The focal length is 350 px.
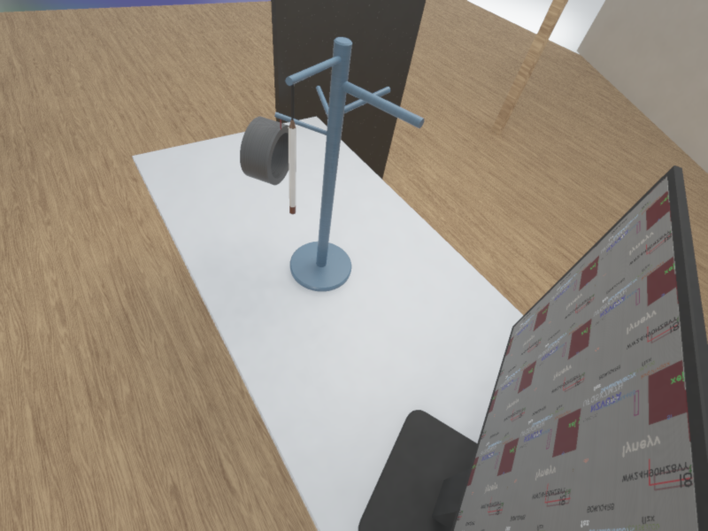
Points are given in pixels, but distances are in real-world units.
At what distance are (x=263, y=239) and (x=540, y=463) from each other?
0.690 metres

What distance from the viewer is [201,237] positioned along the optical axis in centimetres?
80.6

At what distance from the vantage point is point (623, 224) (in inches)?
14.92

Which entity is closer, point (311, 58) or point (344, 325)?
point (344, 325)

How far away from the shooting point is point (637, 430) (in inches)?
8.34

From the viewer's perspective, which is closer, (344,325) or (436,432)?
(436,432)

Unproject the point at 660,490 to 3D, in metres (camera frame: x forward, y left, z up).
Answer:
(0.177, -0.156, -0.115)

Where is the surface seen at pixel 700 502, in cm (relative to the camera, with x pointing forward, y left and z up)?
(15.7, -15.6, -10.6)

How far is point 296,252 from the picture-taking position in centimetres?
79.8

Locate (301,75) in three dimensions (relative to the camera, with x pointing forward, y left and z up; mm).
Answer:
(361, 55, 197)

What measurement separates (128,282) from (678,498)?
66.04 inches

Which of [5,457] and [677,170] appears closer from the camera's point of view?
[677,170]

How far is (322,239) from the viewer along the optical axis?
710 mm

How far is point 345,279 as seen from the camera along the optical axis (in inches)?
30.35

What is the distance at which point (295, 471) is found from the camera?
54.2cm

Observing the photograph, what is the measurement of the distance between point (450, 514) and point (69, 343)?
4.599 ft

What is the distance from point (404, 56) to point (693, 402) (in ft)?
4.917

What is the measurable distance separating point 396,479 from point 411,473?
27mm

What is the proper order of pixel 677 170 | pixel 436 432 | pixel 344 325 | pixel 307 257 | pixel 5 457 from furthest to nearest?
pixel 5 457, pixel 307 257, pixel 344 325, pixel 436 432, pixel 677 170

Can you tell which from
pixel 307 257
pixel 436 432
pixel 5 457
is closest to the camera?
pixel 436 432

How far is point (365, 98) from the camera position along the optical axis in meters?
0.460

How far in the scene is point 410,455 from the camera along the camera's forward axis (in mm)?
569

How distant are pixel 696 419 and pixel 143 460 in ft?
4.323
